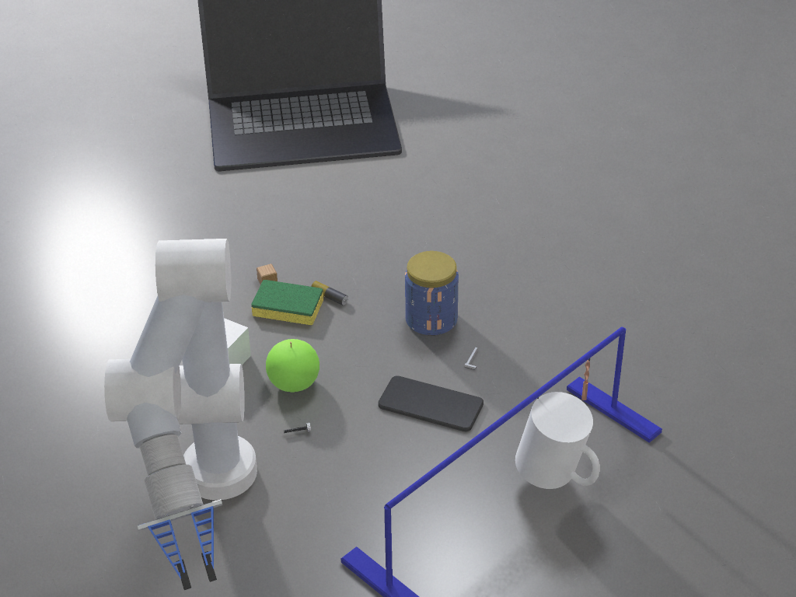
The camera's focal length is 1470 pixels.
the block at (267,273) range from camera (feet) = 8
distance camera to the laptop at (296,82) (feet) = 9
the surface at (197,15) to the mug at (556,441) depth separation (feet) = 4
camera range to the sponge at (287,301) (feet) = 8
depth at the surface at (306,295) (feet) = 8
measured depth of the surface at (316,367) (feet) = 7
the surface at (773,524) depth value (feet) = 7
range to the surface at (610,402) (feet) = 7
